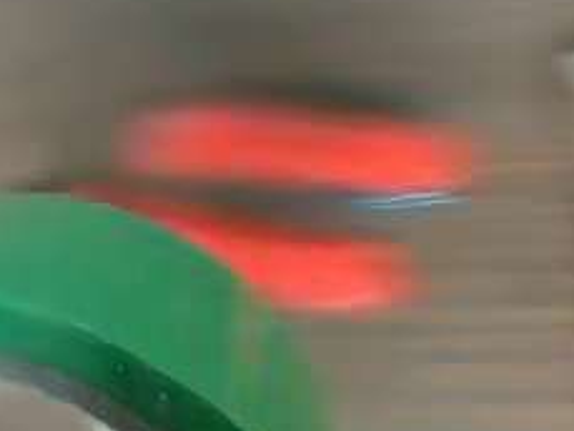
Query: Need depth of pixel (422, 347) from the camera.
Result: 30.9 centimetres
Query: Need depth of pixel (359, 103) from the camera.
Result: 33.9 centimetres
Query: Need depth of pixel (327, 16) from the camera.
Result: 35.3 centimetres
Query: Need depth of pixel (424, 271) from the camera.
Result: 31.8 centimetres
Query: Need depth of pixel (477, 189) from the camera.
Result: 32.8 centimetres
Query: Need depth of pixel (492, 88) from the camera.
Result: 33.9 centimetres
